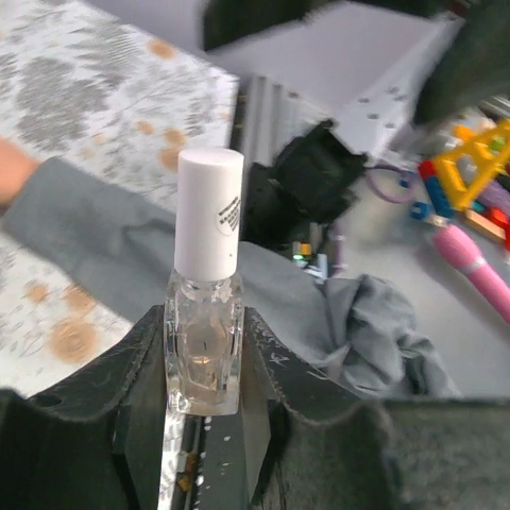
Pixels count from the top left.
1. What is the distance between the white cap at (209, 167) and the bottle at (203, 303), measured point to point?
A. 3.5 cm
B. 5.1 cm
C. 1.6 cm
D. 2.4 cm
A
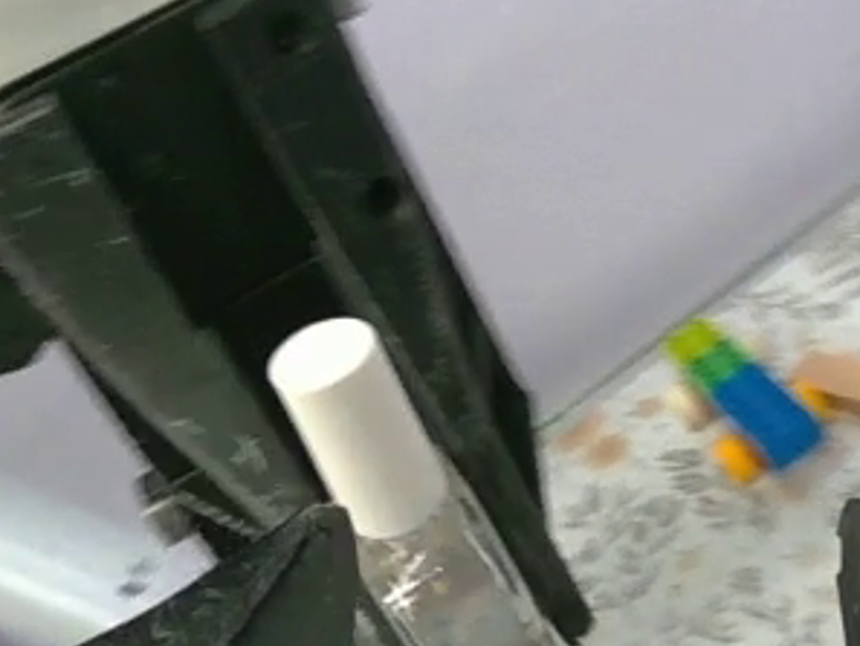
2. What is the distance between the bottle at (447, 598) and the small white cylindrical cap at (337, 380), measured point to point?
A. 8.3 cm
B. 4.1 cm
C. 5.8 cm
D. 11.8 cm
B
